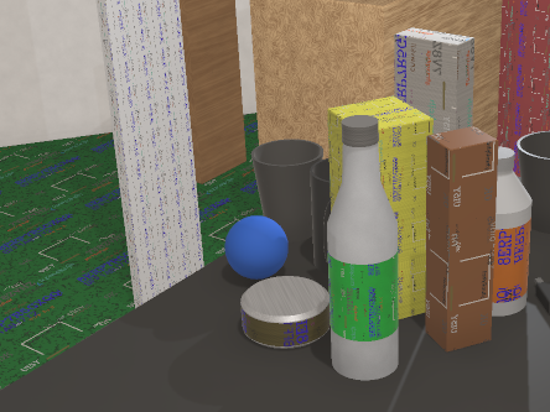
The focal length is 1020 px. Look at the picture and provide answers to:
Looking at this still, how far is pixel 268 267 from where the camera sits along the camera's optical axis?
104.6 cm

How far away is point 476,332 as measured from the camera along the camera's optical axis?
3.069ft

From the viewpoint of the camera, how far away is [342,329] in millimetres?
886

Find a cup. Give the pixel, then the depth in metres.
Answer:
(549, 176), 1.098 metres

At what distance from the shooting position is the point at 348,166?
834 mm

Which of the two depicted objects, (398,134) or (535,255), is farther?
(535,255)

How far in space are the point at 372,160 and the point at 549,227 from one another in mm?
379

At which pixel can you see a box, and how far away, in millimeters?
(460, 236), 887 millimeters

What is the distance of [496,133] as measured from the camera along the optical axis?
2682mm

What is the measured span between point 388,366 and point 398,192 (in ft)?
0.517

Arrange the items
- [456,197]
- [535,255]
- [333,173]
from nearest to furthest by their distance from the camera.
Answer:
[456,197]
[333,173]
[535,255]

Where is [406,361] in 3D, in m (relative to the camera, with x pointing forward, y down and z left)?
(0.922, 0.140, -0.119)

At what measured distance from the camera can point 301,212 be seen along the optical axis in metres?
1.133

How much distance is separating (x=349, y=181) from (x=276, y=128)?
1592mm

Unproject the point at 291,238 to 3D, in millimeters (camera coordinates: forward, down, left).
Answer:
(1148, 36, -19)

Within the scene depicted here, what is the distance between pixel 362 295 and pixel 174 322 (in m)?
0.228

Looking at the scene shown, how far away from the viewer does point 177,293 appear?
1.056 m

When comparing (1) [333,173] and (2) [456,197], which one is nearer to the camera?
(2) [456,197]

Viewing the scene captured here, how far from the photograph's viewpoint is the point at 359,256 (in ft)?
2.781
